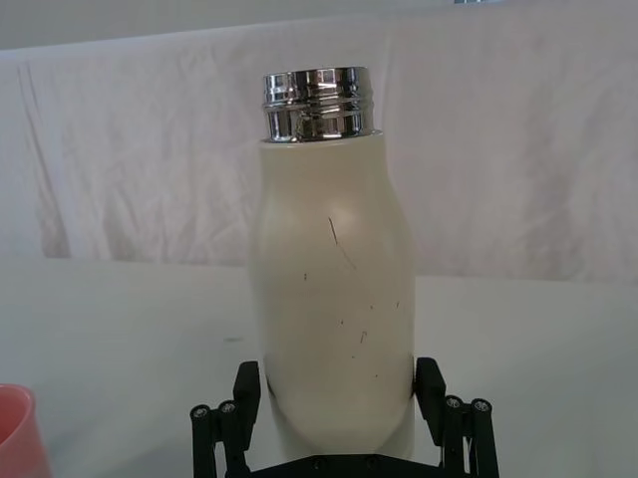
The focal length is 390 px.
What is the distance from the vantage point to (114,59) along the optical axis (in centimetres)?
54.3

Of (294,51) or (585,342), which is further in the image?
(294,51)

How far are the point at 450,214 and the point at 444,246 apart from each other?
4.5 cm

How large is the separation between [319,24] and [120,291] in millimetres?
419

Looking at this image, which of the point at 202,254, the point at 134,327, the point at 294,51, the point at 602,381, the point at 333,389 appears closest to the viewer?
the point at 333,389

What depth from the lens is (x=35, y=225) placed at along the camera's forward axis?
0.675 meters

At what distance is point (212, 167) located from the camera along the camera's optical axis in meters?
0.567

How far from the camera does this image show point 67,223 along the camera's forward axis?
0.660m

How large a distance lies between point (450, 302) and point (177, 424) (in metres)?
0.293

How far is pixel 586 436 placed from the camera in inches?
9.98

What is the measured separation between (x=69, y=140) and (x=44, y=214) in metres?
0.149

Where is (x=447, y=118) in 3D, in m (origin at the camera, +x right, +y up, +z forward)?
(0.152, 0.155, 0.477)

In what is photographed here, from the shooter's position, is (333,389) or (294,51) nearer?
(333,389)

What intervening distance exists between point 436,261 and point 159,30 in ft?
1.850

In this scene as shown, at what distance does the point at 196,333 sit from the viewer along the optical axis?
15.78 inches

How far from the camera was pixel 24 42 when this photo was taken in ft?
2.084

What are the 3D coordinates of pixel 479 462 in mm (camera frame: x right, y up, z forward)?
(53, -74, 131)

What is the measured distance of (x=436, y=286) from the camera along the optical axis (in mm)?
469

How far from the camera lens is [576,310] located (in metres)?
0.396

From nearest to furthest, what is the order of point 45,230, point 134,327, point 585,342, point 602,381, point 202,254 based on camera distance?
point 602,381, point 585,342, point 134,327, point 202,254, point 45,230

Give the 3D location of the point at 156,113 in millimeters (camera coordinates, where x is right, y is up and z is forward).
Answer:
(-238, 189, 557)

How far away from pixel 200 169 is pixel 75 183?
22.8 centimetres
